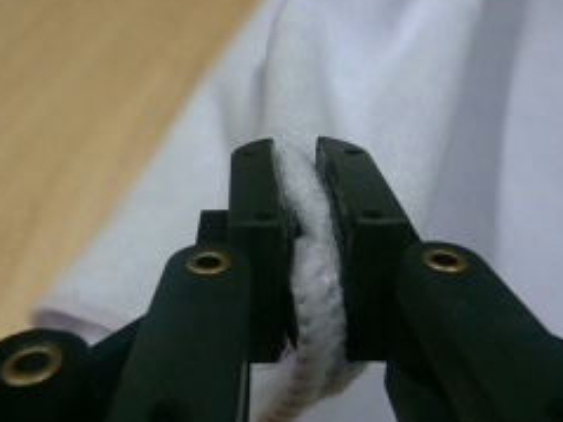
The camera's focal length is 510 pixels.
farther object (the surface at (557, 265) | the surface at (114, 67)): The surface at (114, 67).
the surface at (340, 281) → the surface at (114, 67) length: 234mm.
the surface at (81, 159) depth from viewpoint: 238mm.
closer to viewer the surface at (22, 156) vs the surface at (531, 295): The surface at (531, 295).
